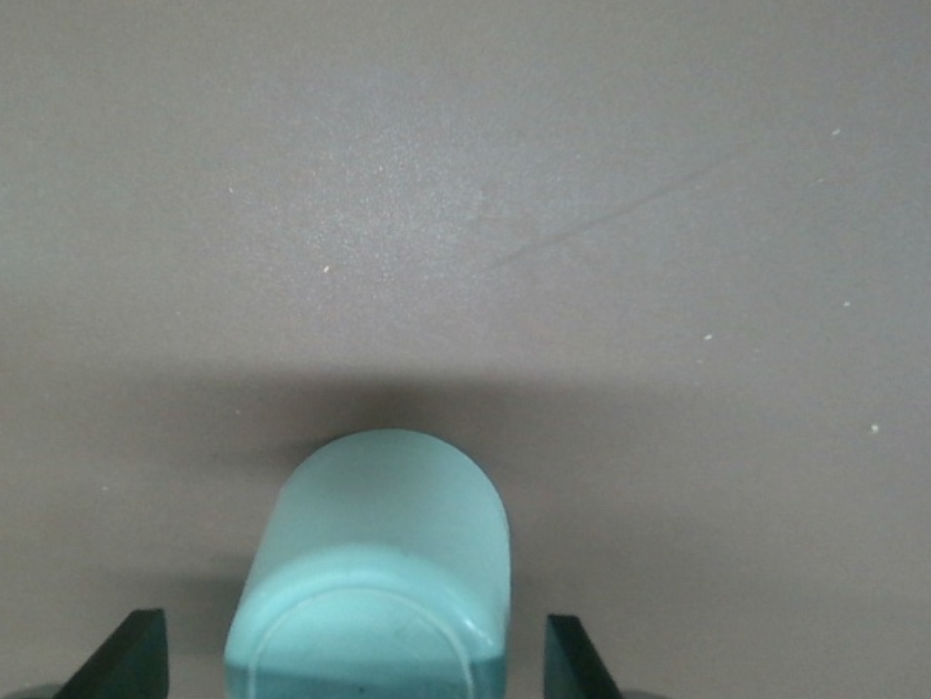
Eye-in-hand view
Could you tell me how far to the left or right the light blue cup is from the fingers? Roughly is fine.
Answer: 4 mm right, roughly.
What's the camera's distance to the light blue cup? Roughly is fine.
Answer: Roughly 121 mm from the viewpoint.
